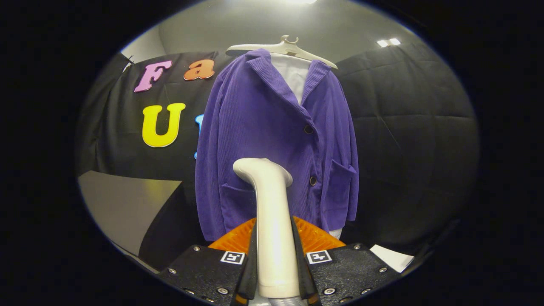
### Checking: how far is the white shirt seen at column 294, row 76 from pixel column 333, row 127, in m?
0.189 meters

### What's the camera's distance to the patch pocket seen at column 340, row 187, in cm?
33.0 centimeters

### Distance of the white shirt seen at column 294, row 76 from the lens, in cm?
31.1 centimeters

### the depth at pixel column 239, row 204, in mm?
271 millimeters

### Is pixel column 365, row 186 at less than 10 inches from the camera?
no

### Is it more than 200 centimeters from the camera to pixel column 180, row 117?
no

